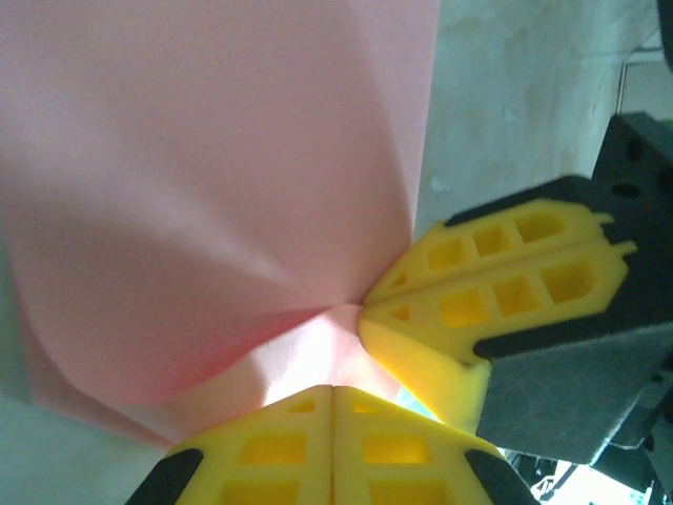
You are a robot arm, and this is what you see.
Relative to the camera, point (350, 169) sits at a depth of 10.1 centimetres.
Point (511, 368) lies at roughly 8.4 centimetres from the camera.
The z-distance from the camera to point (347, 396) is 8.5 centimetres.
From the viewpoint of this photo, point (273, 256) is 9.0 centimetres away.
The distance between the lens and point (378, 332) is 10.9 centimetres.
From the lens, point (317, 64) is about 8.6 centimetres away.
